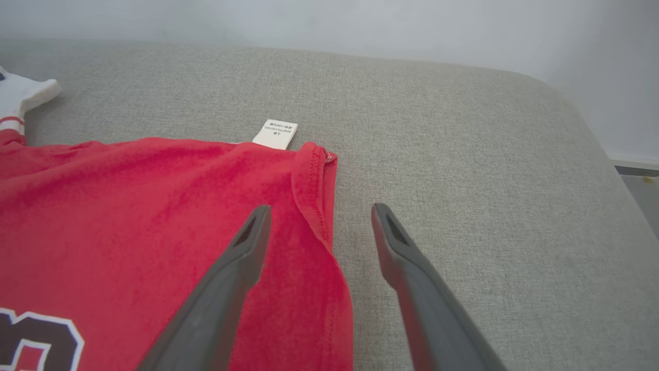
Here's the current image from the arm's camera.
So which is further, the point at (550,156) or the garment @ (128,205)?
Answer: The point at (550,156).
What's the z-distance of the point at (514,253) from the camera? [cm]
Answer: About 17.6 centimetres.
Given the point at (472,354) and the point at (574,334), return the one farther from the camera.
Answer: The point at (574,334).
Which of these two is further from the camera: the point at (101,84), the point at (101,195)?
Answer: The point at (101,84).
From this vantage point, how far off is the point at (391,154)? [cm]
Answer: About 20.7 centimetres.
